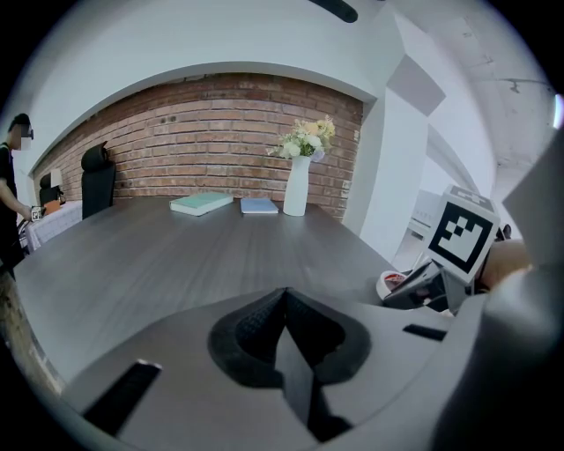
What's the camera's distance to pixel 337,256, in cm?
29.6 centimeters
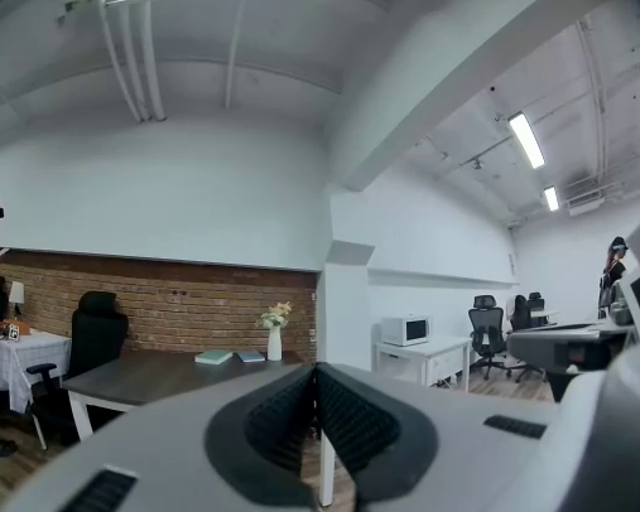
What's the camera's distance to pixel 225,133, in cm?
148.0 centimeters
